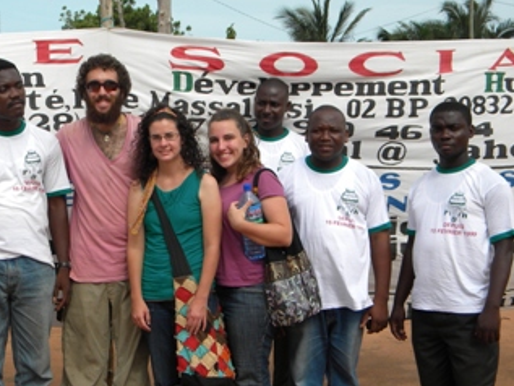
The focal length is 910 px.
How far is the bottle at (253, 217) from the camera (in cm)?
382.0
